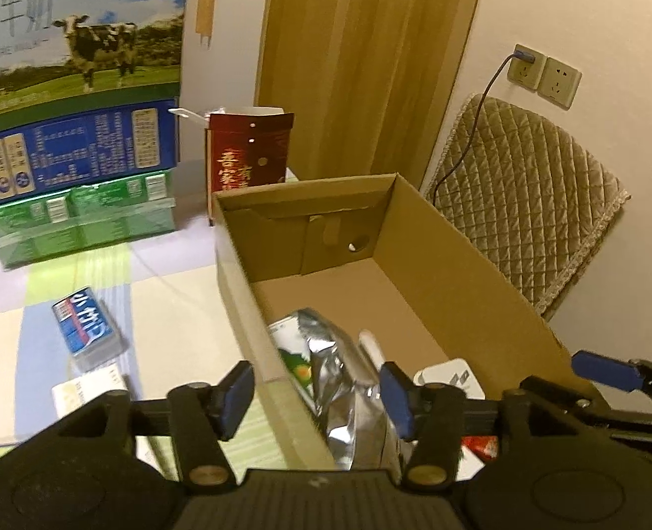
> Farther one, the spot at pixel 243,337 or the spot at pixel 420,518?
the spot at pixel 243,337
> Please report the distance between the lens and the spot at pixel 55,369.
0.294 m
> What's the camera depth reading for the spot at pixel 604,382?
0.178 m
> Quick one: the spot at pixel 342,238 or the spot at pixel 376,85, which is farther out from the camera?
the spot at pixel 376,85
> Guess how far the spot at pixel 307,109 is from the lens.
0.679 m
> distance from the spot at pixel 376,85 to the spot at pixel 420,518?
0.795 m
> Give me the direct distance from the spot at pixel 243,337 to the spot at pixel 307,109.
0.518 m
